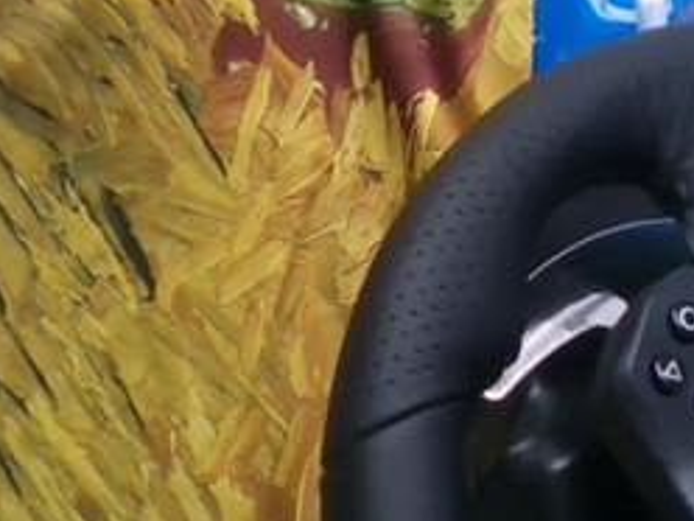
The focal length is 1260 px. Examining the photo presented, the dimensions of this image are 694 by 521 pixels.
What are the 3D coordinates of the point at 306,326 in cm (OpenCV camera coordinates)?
(-1.6, 2.7, 51.8)

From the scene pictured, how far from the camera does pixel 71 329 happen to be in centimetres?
56.5

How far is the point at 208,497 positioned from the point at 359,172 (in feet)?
0.484

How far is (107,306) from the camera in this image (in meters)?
0.558

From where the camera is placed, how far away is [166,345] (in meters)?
0.543

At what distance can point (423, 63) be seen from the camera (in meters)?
0.507

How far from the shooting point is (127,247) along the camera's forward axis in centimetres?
55.8

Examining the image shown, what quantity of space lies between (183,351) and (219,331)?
0.019 meters

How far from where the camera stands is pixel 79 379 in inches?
22.03

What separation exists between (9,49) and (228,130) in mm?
120

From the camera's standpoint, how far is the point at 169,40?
56.1 centimetres

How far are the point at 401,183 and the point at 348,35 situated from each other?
0.067m

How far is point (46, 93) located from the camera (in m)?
0.585

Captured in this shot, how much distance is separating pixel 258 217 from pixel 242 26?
0.083 metres

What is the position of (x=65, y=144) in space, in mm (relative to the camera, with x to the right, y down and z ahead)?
(-125, -52, 579)

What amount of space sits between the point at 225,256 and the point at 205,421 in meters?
0.069

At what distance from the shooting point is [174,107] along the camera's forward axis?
556mm

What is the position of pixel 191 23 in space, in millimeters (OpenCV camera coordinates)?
(-67, -102, 557)
